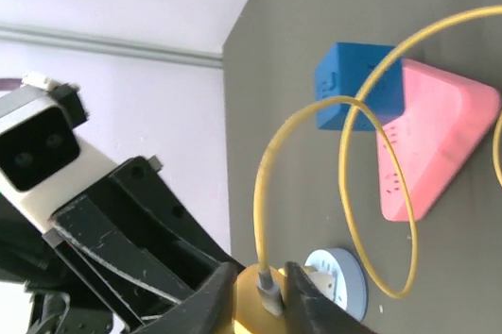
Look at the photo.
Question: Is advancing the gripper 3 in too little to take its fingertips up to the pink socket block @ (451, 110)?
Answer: yes

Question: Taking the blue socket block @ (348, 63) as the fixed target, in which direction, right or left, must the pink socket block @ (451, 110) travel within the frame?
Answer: left

